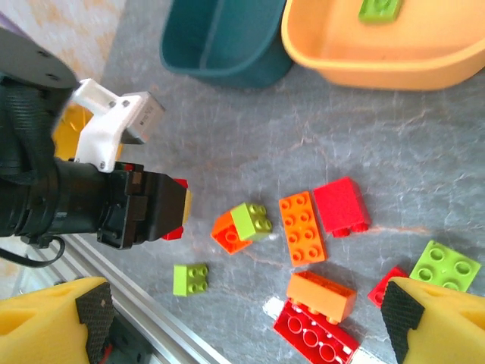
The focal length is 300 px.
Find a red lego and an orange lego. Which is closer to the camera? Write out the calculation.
Red lego: at (339, 200), depth ≈ 23.6 cm
Orange lego: at (304, 235), depth ≈ 26.6 cm
Compare the depths: 23.6 < 26.6
Closer: red lego
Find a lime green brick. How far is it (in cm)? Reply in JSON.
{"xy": [253, 227], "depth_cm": 27.6}
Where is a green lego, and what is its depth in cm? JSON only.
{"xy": [442, 267], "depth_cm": 20.1}
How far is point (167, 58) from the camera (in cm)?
34.5
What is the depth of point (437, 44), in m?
0.24
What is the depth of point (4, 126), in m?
0.14
